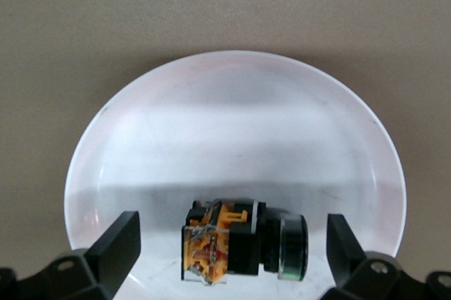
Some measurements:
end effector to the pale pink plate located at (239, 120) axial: 2.1 cm
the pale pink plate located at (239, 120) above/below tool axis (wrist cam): 4.9 cm up
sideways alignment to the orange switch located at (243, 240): 0.4 cm right
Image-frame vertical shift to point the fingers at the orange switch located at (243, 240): down
